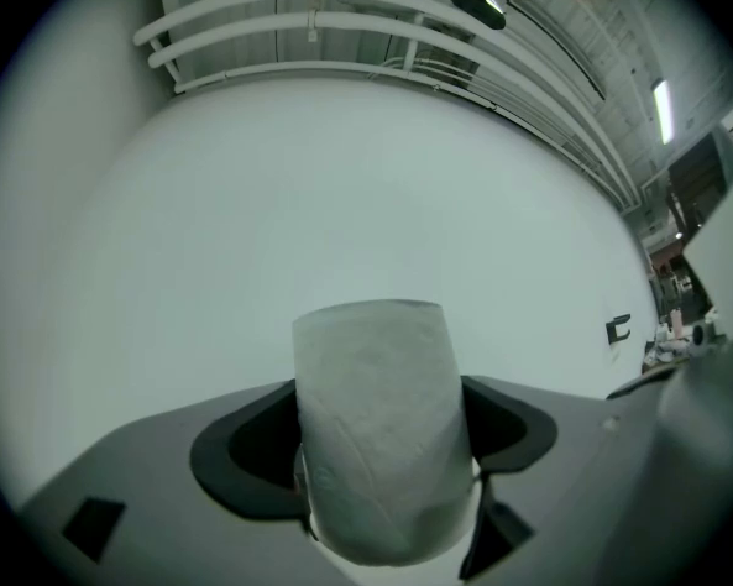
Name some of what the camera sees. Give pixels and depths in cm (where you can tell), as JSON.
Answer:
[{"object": "plain white wall", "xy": [350, 184], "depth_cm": 36.7}, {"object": "roll", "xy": [376, 407]}]

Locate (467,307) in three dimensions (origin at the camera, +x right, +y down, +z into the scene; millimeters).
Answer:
(189, 27, 320)

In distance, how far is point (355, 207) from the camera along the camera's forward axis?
34.9 cm

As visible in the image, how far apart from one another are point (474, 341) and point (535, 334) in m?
0.196

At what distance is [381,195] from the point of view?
1.211ft

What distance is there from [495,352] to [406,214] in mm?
328

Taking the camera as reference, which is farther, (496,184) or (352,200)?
(496,184)

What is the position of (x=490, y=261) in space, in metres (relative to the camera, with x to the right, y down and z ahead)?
(0.274, -0.070, 0.363)

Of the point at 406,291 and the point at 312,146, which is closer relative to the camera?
the point at 406,291

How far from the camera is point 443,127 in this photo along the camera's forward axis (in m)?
0.555

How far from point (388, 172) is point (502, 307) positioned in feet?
1.316

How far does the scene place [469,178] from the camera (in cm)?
45.1

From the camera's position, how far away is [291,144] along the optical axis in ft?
1.282

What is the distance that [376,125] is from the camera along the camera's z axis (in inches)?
18.73

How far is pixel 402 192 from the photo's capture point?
0.382 m

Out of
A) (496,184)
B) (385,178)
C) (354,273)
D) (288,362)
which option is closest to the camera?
(288,362)

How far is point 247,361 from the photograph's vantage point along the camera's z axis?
0.796 feet

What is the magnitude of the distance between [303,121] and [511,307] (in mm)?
760
